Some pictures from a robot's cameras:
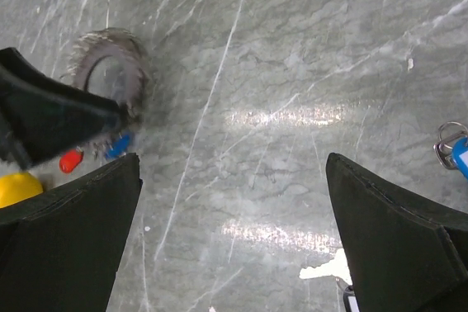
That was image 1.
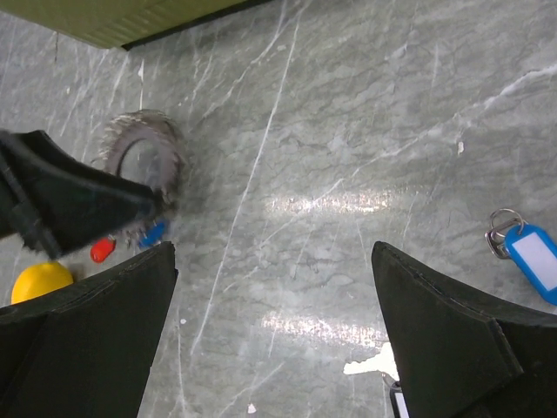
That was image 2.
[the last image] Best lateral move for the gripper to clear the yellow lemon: right.
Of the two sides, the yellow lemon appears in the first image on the left.
